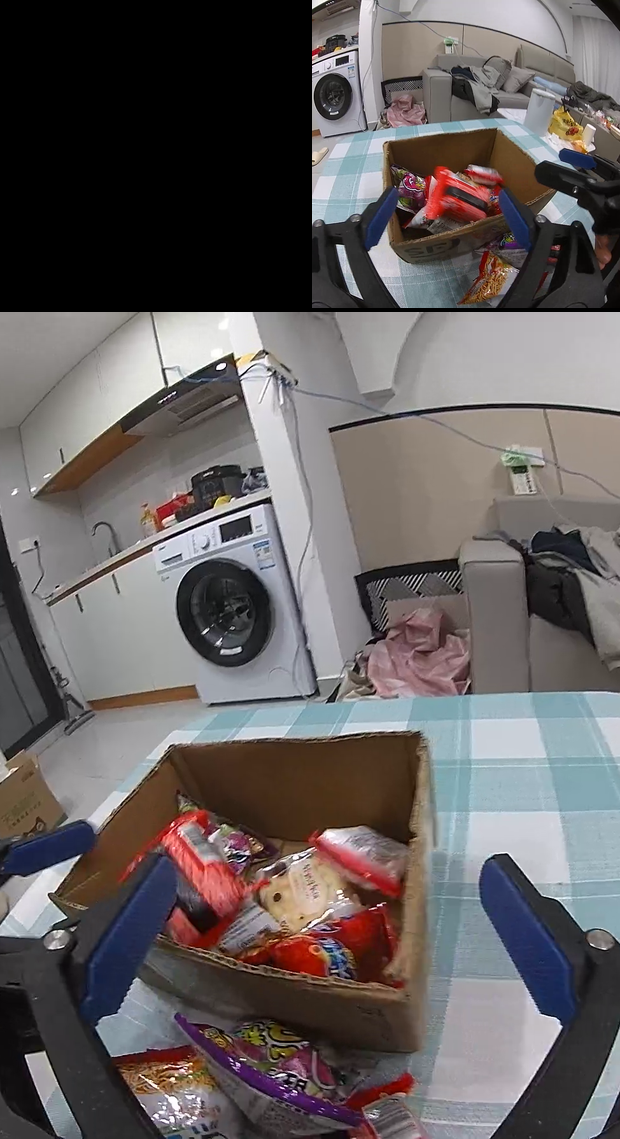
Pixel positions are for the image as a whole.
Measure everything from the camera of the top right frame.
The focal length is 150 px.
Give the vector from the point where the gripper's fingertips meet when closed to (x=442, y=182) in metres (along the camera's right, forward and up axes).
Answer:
(-0.016, 0.070, -0.010)

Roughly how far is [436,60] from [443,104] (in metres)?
1.196

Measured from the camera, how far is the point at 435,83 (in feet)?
4.442

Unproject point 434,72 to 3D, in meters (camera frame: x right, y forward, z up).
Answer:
(-0.351, 1.520, 0.970)

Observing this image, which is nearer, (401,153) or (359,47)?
(401,153)

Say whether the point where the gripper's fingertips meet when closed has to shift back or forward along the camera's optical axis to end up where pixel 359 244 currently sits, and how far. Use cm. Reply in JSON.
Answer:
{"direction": "back", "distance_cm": 8.8}

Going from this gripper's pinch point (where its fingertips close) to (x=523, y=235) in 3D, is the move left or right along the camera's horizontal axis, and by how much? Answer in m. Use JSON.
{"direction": "right", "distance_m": 0.049}

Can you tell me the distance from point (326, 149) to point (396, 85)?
4.843 ft

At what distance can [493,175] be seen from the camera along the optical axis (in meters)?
0.308

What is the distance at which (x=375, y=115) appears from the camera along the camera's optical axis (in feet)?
4.944

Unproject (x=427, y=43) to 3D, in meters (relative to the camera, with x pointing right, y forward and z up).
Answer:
(-0.573, 1.844, 1.840)

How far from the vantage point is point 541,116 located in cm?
79.5

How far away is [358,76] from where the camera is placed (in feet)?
3.676

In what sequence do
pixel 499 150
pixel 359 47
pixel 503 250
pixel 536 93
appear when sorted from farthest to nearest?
pixel 359 47 → pixel 536 93 → pixel 499 150 → pixel 503 250

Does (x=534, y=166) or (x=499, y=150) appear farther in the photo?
(x=499, y=150)

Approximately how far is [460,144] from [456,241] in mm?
195

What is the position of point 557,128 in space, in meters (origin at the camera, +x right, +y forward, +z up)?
(0.662, 0.880, 0.171)

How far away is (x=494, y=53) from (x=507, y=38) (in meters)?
0.459

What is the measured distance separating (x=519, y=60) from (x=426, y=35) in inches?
72.36

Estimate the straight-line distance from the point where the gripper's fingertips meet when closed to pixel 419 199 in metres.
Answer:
0.121

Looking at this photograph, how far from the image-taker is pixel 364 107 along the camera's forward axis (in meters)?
1.372

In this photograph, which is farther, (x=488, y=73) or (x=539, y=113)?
(x=488, y=73)

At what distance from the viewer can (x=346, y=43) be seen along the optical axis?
973mm

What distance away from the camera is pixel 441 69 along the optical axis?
1.968 meters

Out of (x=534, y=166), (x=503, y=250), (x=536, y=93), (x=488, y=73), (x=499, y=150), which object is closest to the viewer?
(x=503, y=250)

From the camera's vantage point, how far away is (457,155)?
0.310 meters

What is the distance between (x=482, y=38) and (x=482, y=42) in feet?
0.265
